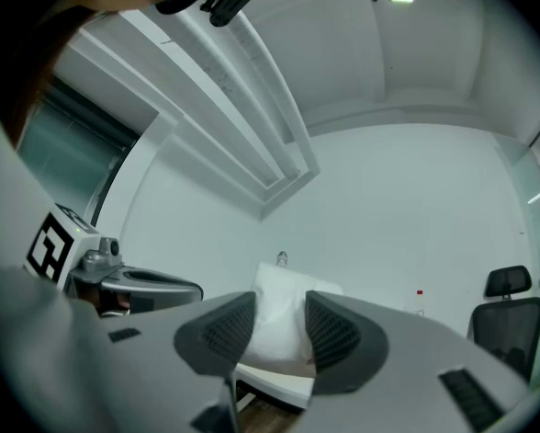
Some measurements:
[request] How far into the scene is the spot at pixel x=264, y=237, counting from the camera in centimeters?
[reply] 118.2
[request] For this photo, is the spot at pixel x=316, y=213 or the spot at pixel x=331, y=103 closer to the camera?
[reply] spot at pixel x=316, y=213
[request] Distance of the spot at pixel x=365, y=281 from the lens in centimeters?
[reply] 67.0
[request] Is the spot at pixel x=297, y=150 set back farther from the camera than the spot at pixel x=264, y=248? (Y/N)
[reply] Y.
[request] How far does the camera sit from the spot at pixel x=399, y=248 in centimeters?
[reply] 63.1
